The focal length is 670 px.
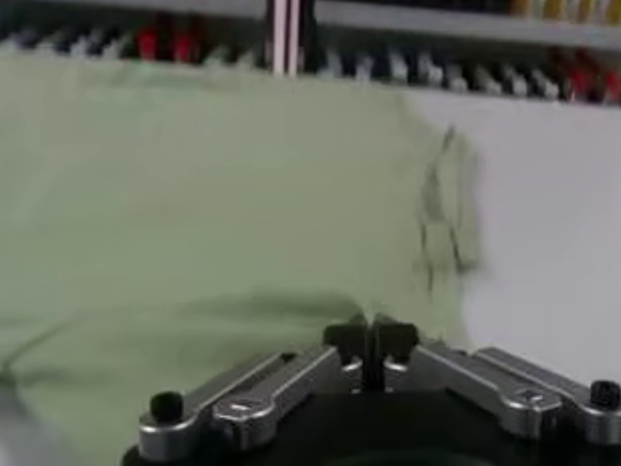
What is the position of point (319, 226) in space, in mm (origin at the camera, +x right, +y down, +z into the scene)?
(7, -4, 418)

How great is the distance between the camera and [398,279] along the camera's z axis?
0.369m

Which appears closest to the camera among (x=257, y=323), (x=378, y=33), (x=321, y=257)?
(x=257, y=323)

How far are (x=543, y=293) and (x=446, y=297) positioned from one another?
6.0cm

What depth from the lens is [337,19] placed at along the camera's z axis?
4.637ft

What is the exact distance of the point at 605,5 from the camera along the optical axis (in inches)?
54.76

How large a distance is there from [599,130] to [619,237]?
224mm

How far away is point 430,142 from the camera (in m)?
0.553

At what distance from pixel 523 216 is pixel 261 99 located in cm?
27.7

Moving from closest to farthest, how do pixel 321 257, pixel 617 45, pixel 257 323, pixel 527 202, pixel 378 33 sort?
1. pixel 257 323
2. pixel 321 257
3. pixel 527 202
4. pixel 617 45
5. pixel 378 33

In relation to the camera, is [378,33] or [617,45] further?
[378,33]

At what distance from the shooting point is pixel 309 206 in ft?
1.443

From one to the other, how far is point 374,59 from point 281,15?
347mm

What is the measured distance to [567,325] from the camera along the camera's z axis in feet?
1.126

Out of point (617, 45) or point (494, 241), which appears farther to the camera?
point (617, 45)

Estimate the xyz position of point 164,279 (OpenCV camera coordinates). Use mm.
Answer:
(-75, 24, 361)

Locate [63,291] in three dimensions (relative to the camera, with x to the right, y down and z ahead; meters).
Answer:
(-0.121, 0.029, 0.347)

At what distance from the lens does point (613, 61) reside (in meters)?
1.615

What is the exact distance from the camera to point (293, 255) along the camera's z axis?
38.9 centimetres

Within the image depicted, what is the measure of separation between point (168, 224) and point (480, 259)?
0.189m

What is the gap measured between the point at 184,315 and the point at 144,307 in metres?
0.024

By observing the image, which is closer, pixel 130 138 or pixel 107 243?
pixel 107 243

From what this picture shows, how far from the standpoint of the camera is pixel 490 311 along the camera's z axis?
35.4 centimetres
